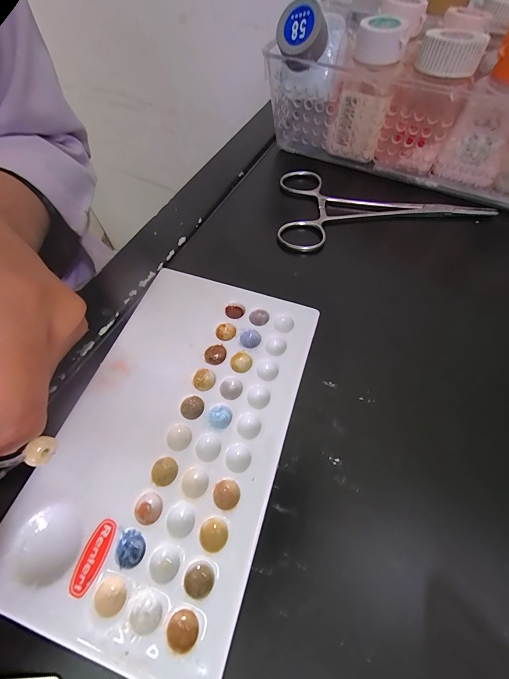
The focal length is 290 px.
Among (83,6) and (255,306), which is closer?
(255,306)

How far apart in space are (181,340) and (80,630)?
4.30 inches

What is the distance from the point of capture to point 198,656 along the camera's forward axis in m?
0.092

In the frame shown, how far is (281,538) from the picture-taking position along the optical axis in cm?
11.6

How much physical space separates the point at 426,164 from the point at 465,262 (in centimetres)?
7.6

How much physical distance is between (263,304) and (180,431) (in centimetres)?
7.6

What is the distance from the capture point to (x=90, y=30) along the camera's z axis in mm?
517

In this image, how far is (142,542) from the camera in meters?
0.111

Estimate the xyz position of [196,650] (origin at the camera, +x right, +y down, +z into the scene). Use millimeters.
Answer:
(-18, 98, 93)

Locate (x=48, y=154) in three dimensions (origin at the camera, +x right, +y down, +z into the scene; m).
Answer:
(-0.168, -0.151, 0.240)

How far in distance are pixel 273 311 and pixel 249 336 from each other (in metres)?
0.019

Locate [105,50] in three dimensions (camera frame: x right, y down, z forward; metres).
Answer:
(-0.270, -0.523, 0.531)

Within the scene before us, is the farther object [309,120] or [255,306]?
[309,120]

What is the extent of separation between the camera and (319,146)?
8.94 inches

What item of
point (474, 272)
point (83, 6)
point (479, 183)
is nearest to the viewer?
point (479, 183)

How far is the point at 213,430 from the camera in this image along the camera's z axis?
0.126m

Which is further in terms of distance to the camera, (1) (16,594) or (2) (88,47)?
(2) (88,47)

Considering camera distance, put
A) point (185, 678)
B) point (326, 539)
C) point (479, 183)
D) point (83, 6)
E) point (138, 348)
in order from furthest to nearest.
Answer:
point (83, 6) → point (479, 183) → point (138, 348) → point (326, 539) → point (185, 678)

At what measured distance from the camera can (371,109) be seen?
0.190 metres

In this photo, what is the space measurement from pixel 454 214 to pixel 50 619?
290 millimetres

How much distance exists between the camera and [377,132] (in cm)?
19.9

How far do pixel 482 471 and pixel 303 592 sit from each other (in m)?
0.298

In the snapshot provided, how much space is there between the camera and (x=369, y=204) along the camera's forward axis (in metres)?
0.205
